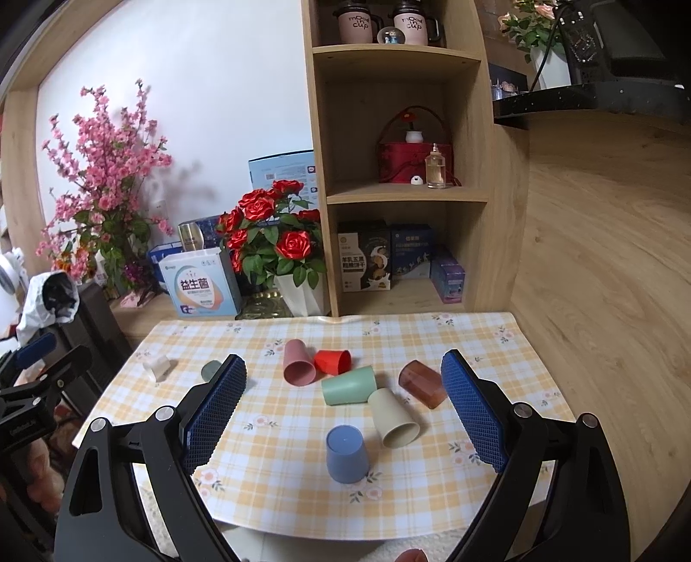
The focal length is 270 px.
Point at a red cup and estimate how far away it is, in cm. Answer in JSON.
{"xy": [333, 361], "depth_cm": 56.0}
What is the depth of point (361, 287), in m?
0.961
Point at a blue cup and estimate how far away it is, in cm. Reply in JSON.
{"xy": [347, 452], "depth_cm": 32.2}
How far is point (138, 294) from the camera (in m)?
1.066
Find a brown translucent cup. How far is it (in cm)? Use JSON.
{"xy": [422, 384], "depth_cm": 47.7}
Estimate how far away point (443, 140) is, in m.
0.778
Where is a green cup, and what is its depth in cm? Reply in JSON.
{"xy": [349, 385], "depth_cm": 49.4}
